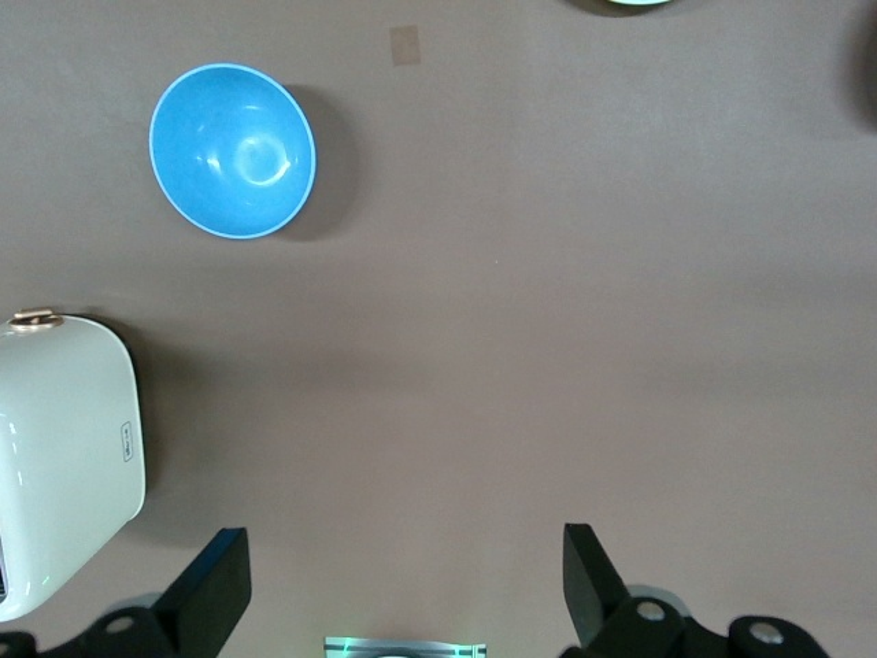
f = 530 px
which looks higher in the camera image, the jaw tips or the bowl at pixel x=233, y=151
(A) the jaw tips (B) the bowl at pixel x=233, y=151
B

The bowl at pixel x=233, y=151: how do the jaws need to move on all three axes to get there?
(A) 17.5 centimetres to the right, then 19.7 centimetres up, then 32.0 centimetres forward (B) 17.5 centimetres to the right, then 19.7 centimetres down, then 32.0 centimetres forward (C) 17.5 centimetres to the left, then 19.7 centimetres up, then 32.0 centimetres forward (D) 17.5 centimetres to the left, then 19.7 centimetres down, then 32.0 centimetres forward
C

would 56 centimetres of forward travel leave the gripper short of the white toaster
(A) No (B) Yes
A

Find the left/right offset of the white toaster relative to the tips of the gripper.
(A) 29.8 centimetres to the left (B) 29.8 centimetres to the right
A

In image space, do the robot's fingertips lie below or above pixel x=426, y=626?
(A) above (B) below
A

